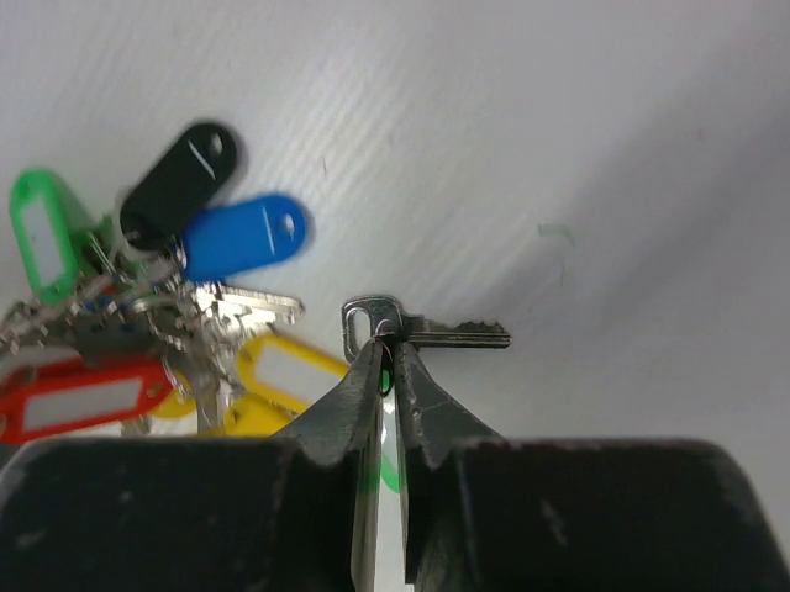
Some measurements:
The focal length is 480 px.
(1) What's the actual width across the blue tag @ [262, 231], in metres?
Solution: Around 0.020 metres across.
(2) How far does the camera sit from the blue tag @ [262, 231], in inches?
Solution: I'd estimate 5.7 inches.
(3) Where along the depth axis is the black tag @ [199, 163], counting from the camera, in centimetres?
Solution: Roughly 14.5 centimetres from the viewpoint.
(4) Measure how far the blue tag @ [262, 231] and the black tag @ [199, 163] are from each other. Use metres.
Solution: My estimate is 0.028 metres.
